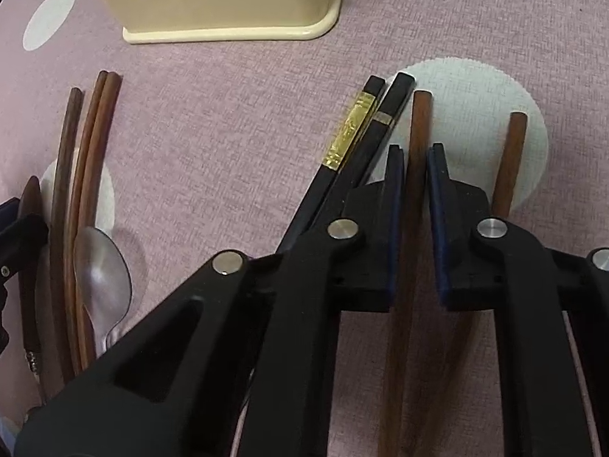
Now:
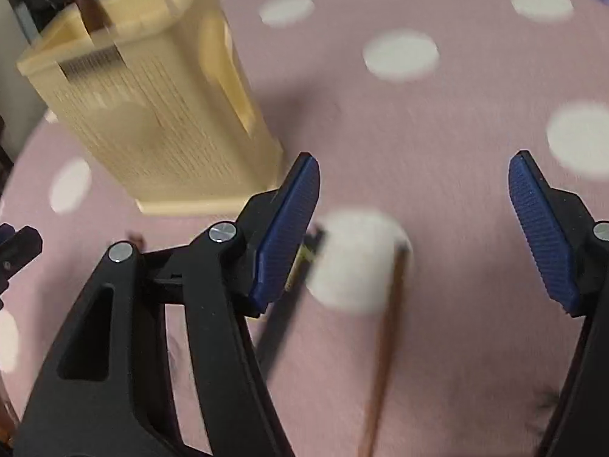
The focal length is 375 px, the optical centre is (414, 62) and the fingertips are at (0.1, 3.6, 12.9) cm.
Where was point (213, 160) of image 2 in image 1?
out of view
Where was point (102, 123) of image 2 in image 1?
out of view
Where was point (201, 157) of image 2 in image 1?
out of view
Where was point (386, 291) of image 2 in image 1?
[496, 168]
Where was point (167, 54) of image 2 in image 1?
out of view
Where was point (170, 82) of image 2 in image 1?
out of view
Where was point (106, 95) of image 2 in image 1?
out of view
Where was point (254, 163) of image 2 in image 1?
out of view
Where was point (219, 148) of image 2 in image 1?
out of view
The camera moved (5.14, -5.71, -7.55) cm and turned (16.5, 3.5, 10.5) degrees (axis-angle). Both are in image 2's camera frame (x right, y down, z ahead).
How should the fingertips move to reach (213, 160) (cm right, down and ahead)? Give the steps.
In image 1: out of view, so can't triangulate
Depth by eye ≈ 20.1 cm
Right of the camera ≈ -12.4 cm
Down from the camera ≈ 6.1 cm
Offset = (right, down, depth) − fingertips = (-12.4, 6.1, 20.1) − (0.1, 3.6, 12.9) = (-12.5, 2.5, 7.2) cm
Is that point where the fingertips would close? no
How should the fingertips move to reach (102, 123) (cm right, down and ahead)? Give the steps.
In image 1: out of view, so can't triangulate
Depth by eye ≈ 16.7 cm
Right of the camera ≈ -19.0 cm
Down from the camera ≈ 3.8 cm
Offset = (right, down, depth) − fingertips = (-19.0, 3.8, 16.7) − (0.1, 3.6, 12.9) = (-19.1, 0.2, 3.8) cm
Is that point where the fingertips would close? no
